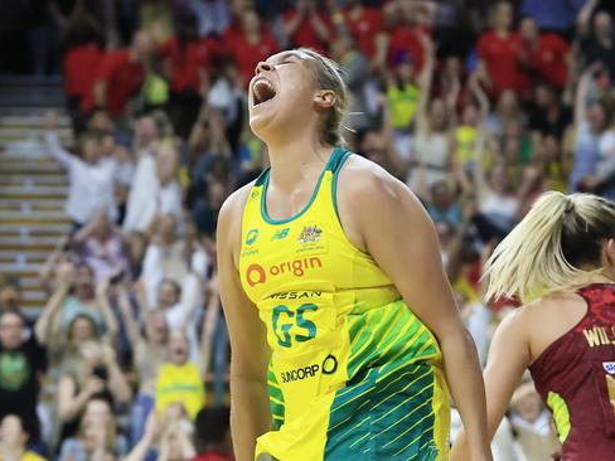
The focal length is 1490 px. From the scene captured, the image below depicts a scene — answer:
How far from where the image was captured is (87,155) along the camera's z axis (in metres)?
14.3

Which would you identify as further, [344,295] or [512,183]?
[512,183]

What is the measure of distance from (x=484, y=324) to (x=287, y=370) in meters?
7.42

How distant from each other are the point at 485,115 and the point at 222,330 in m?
4.08

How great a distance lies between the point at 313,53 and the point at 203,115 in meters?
10.3

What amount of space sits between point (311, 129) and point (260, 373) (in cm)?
81

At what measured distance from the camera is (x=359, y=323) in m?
4.19

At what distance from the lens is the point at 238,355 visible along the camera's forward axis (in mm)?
4667

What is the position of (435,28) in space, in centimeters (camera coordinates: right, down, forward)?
(140, -221, 1625)

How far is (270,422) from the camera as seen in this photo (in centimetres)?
467

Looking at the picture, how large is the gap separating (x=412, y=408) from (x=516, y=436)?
529 cm

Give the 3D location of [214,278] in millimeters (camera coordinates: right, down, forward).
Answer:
(-770, 404, 12431)

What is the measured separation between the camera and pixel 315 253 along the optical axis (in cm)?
420

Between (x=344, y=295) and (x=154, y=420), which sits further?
(x=154, y=420)

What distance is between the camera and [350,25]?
1561 centimetres

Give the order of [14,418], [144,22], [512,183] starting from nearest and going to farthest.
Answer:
[14,418], [512,183], [144,22]

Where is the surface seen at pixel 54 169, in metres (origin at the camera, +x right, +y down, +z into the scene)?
(-2.67, -0.65, 15.82)

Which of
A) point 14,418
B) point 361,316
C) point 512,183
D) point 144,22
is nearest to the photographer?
point 361,316

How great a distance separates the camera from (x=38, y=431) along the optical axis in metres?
10.3

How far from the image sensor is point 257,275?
170 inches

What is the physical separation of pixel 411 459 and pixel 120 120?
37.4 ft

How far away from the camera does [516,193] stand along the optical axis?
45.3 feet

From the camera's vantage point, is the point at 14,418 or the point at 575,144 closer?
the point at 14,418
